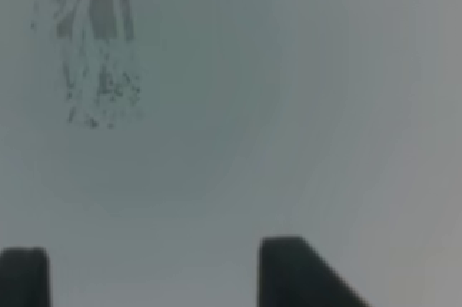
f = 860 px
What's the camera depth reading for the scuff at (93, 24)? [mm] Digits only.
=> 473
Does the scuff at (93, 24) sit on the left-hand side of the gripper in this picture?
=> yes
